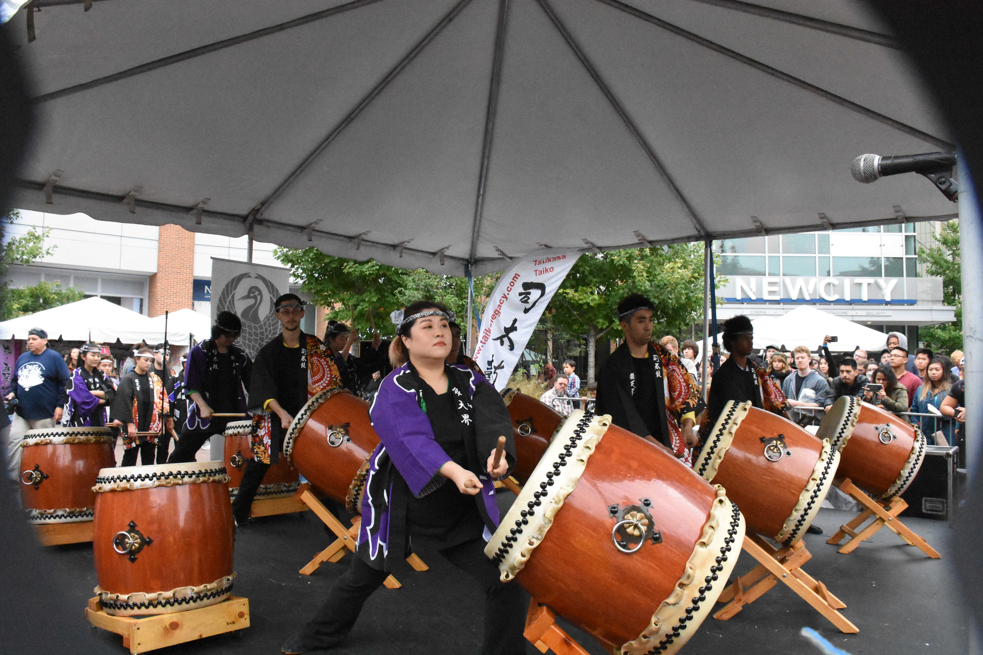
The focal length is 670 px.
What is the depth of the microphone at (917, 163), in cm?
163.7
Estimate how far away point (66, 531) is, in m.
4.062
